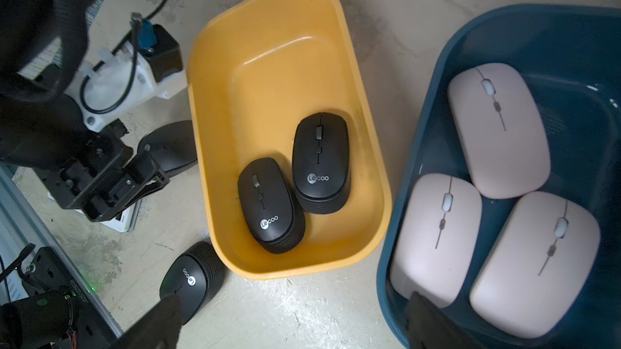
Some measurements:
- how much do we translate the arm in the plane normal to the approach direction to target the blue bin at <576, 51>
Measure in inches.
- I'd say 8.5 in right and 3.3 in up.
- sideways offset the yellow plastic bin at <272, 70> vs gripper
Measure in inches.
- Maybe 1.1 in left.
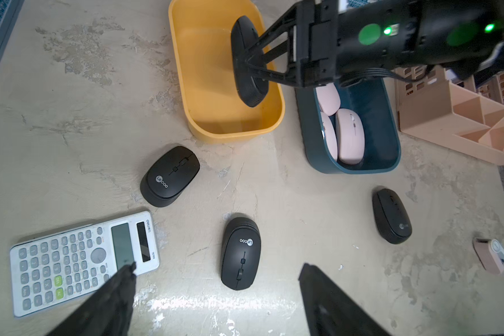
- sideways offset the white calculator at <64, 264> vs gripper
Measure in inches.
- Maybe 7.9 in left.
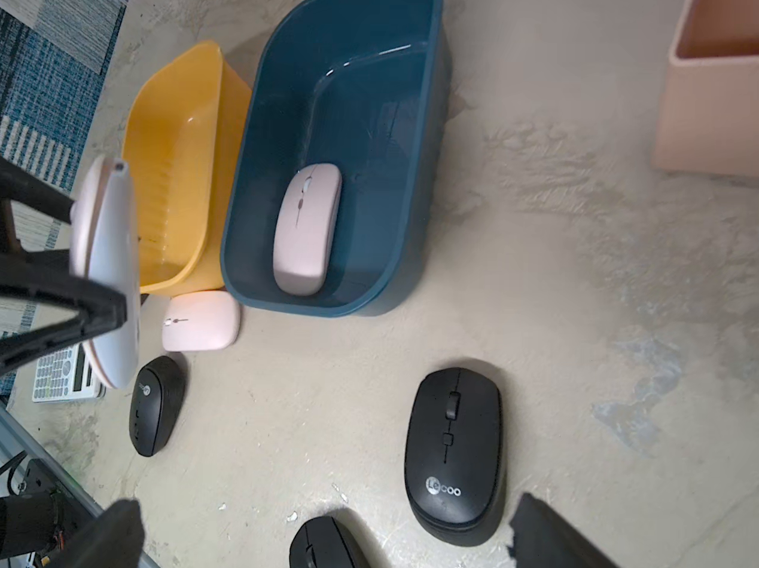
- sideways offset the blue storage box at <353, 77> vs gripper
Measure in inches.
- Maybe 0.9 in right.
